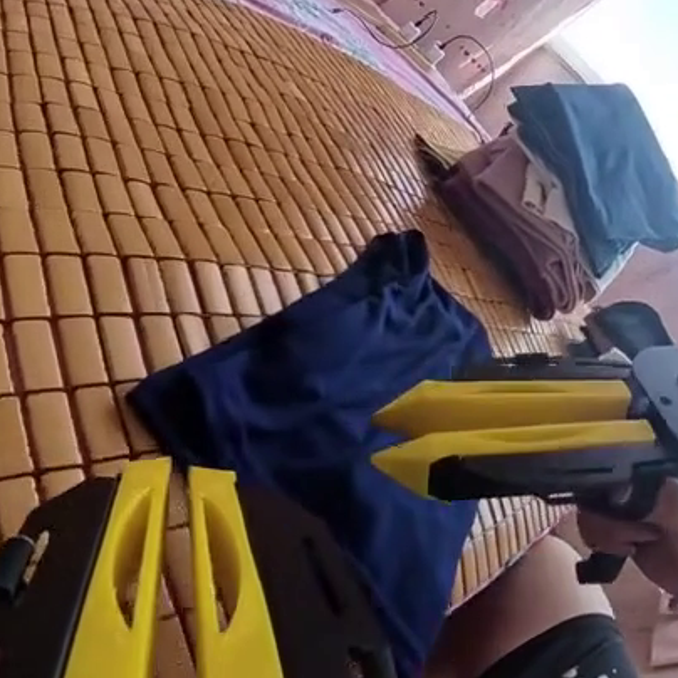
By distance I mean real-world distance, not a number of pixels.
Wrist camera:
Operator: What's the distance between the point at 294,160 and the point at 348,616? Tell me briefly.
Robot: roughly 43.8 centimeters
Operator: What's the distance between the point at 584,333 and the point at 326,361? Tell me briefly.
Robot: roughly 68.5 centimeters
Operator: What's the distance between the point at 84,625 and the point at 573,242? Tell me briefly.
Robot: roughly 67.5 centimeters
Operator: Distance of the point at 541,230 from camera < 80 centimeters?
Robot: yep
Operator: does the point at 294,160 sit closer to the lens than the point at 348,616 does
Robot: nope
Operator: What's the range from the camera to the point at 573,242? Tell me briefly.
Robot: Around 60.8 centimeters.
